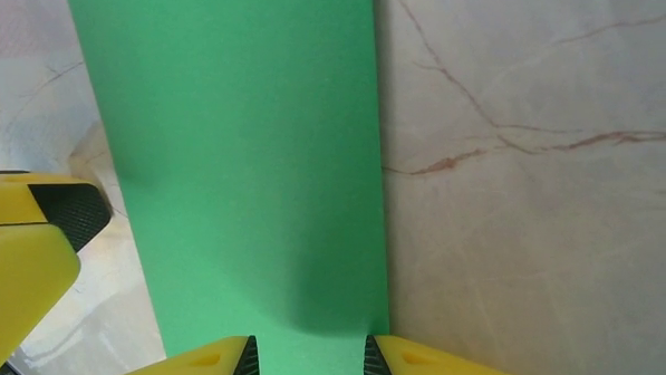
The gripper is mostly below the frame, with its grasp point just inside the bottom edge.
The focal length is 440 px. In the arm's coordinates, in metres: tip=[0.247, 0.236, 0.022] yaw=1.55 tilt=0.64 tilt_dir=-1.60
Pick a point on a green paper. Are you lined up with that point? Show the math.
Green paper: at (225, 35)
Where the gripper would land if lowered vertically: (339, 328)
Gap right in the image ~ -0.028 m
Gap up in the image ~ 0.062 m
Image right, in the arm's axes = (cos(yaw), sin(yaw)) = (cos(1.55), sin(1.55)) = (0.021, 1.000)
Image up, in the arm's axes = (-sin(yaw), cos(yaw)) = (-1.000, 0.021)
Move = gap right * image right + gap up * image up = -0.028 * (0.021, 1.000) + 0.062 * (-1.000, 0.021) = (-0.063, -0.027) m
Target = tip + move = (0.247, 0.236) + (-0.063, -0.027) = (0.184, 0.209) m
Length of the move = sqrt((-0.063)**2 + (-0.027)**2) = 0.069 m
Lined up (within 0.02 m)? 0.069 >= 0.02, so no
